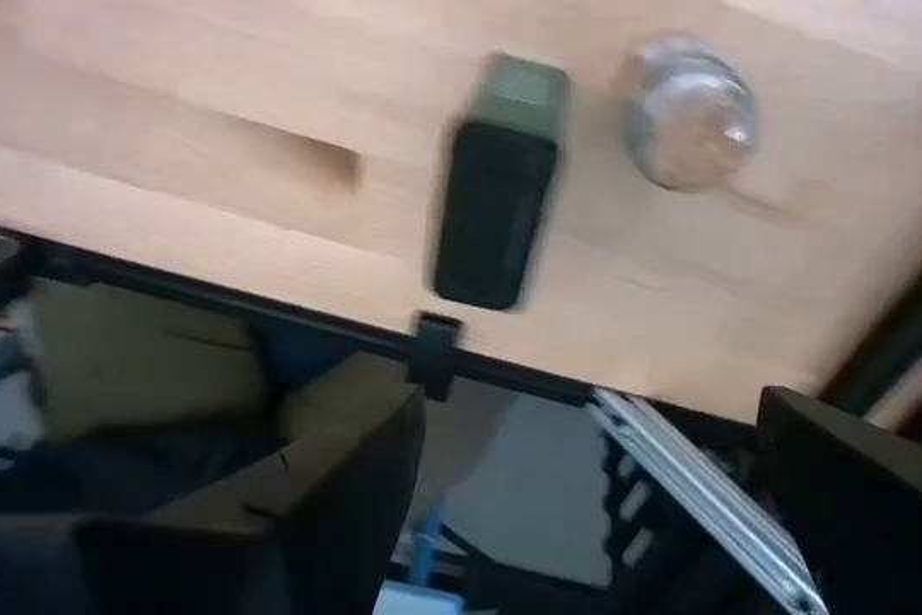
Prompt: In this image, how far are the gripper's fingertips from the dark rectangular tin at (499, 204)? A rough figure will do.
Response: 7 cm

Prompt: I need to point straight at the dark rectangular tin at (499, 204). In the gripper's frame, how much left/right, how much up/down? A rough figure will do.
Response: left by 2 cm / up by 3 cm

